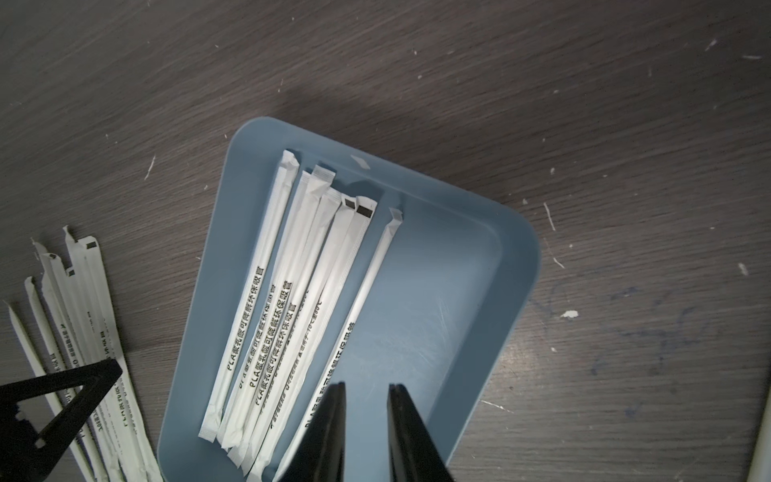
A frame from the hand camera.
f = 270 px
Would a 0.2 meters advance of the TCP along its approach vector fall short of the tray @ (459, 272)?
No
For the tray, what's the left/right correction for the gripper? Tell me briefly.
Something like 0.053 meters right.
